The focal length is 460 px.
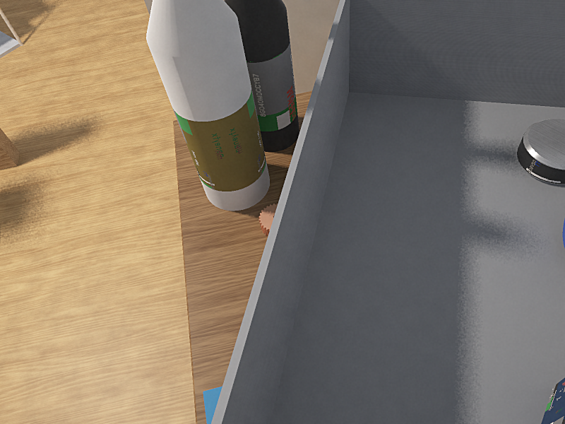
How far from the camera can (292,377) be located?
46.2 cm

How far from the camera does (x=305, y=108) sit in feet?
2.29

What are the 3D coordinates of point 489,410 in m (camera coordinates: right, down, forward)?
(0.190, 0.183, 0.426)

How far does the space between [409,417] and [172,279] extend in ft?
3.07

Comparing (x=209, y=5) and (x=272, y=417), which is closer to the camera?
(x=209, y=5)

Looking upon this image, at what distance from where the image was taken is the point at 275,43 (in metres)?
0.52

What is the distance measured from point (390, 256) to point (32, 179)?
1.41 m

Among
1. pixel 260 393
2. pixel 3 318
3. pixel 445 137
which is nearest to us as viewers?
pixel 260 393

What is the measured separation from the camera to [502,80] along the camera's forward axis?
627 mm

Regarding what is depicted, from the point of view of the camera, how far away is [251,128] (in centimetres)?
51.3

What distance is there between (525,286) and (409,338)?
5.49 inches

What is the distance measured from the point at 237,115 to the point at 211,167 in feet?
0.26

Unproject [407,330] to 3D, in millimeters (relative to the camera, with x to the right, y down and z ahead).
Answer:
(130, 122, 478)

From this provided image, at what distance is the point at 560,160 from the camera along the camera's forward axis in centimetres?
54.1

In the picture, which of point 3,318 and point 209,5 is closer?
point 209,5

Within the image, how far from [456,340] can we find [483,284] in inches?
2.87

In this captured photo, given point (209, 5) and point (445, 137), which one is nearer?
point (209, 5)

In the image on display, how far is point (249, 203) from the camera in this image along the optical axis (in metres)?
0.59

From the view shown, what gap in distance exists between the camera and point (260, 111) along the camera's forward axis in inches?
23.29

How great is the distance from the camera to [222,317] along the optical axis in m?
0.51

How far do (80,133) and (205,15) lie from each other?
1426 mm

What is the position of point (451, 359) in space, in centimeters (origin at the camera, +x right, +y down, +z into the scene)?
(16.7, 14.5, 45.6)

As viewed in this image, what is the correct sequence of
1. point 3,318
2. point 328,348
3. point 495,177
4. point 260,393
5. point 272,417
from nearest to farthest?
1. point 260,393
2. point 272,417
3. point 328,348
4. point 495,177
5. point 3,318
